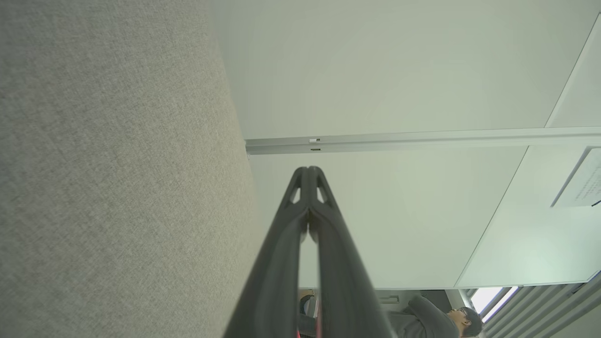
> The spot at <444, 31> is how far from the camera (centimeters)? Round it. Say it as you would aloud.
fifty-two centimetres
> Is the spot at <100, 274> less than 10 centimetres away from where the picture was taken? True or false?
false
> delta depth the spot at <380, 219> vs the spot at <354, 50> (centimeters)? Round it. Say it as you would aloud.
thirty-seven centimetres
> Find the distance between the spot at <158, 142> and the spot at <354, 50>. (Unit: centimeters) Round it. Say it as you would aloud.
fifty-three centimetres
